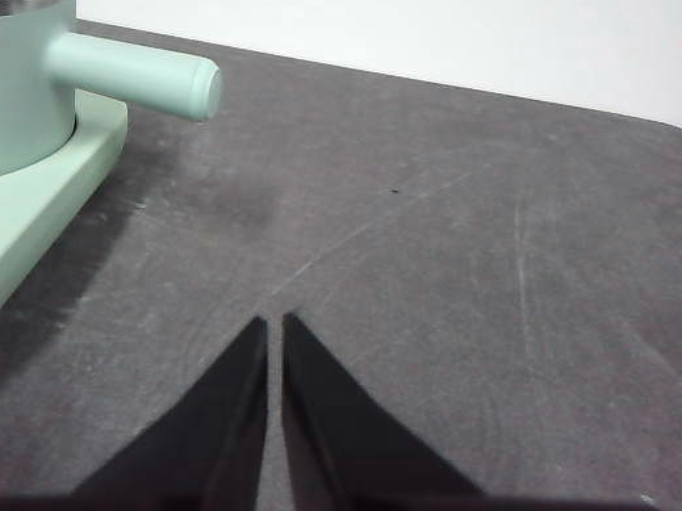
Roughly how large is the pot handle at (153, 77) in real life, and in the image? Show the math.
Physical size: about 8.5 cm
Edge pixels: (48, 51), (220, 94)
Apparent size = sqrt((220 - 48)^2 + (94 - 51)^2) = 177 px
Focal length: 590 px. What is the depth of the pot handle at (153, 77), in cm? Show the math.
Distance from the camera = focal length * physical size / apparent size = 590 * 8.5 / 177 = 28.3 cm
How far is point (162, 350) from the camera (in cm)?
28.7
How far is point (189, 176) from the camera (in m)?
0.435
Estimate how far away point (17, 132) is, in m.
0.293
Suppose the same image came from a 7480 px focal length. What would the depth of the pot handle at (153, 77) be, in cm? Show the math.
Distance from the camera = focal length * physical size / apparent size = 7480 * 8.5 / 177 = 359.2 cm
